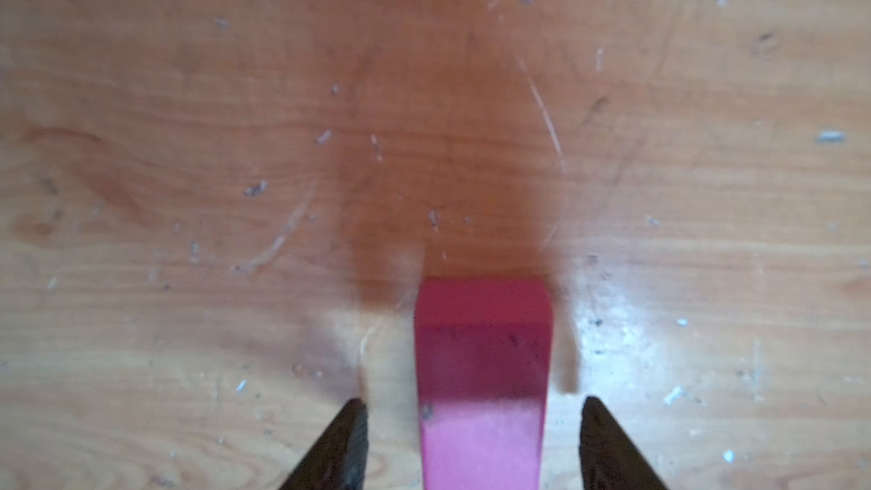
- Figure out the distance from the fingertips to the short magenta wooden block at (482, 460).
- roughly 0.009m
